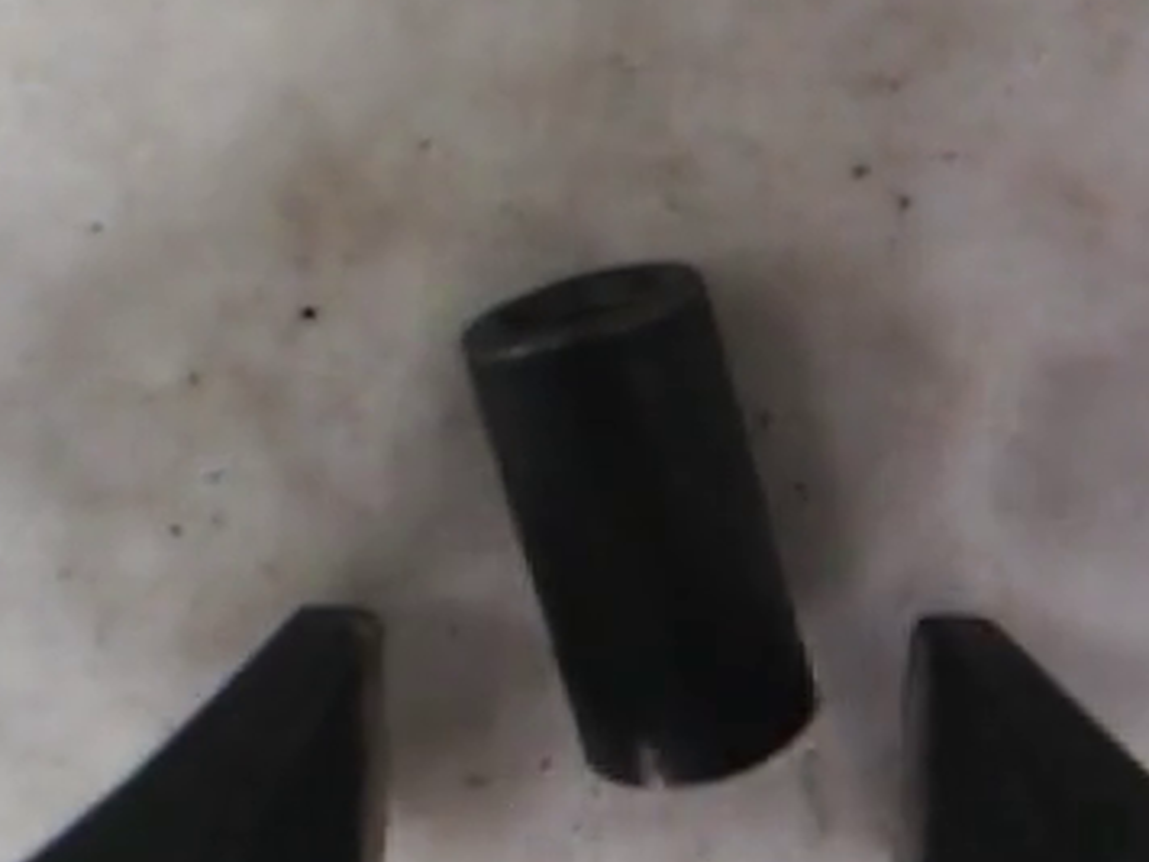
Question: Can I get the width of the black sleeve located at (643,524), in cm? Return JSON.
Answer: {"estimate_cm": 1.7}

